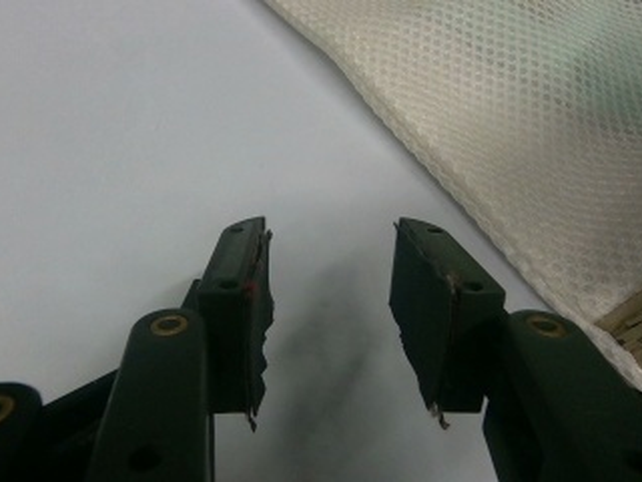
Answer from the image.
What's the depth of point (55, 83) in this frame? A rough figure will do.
17 cm

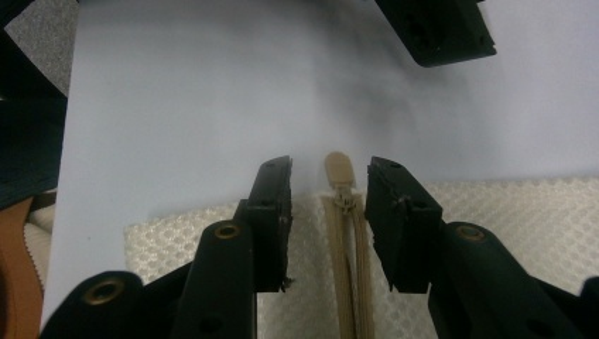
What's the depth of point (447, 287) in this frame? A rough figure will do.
6 cm

